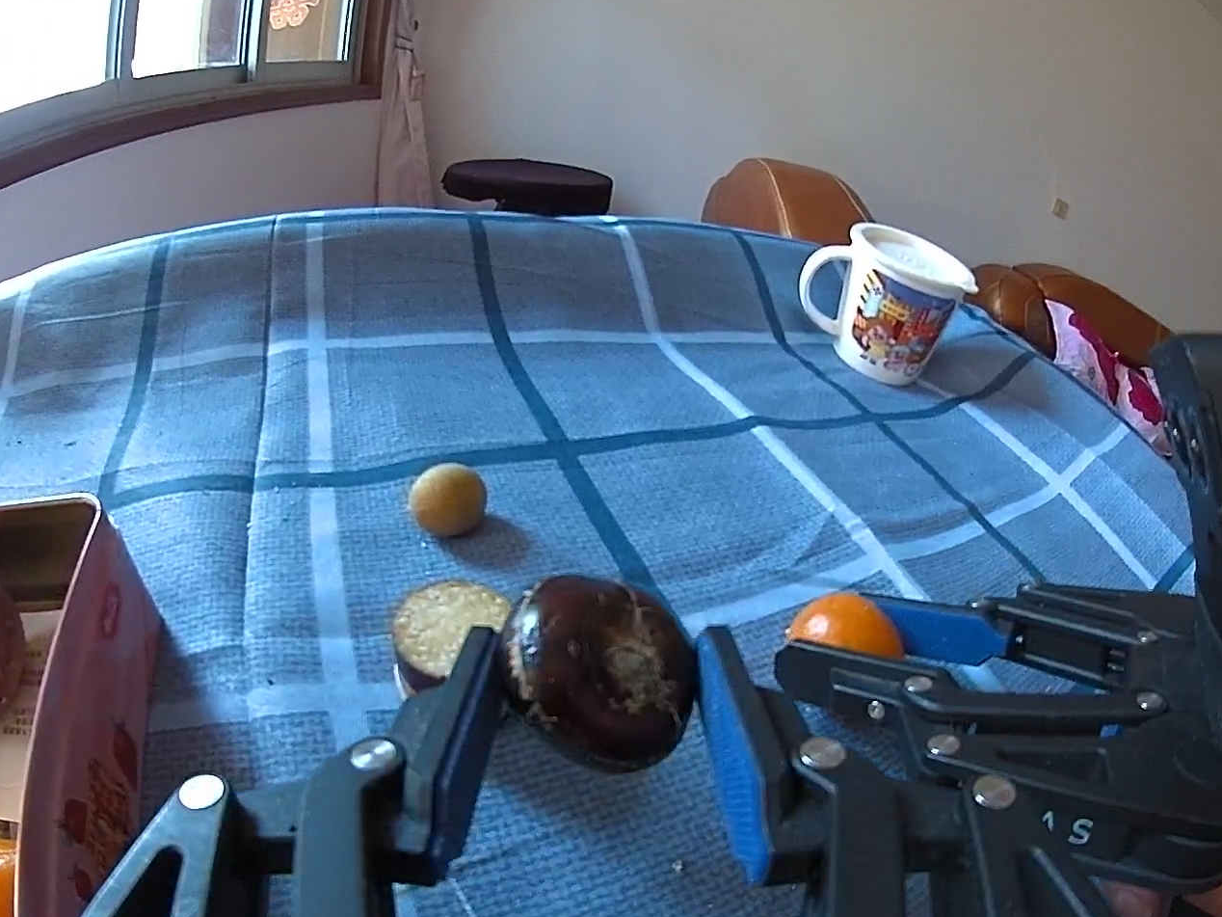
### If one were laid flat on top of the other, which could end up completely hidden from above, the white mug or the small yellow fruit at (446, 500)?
the small yellow fruit

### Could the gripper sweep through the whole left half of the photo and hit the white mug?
no

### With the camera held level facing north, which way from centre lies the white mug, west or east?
east

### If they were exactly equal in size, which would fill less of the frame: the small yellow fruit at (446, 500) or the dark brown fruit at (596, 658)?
the small yellow fruit

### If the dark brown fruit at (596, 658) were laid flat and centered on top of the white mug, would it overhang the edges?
no

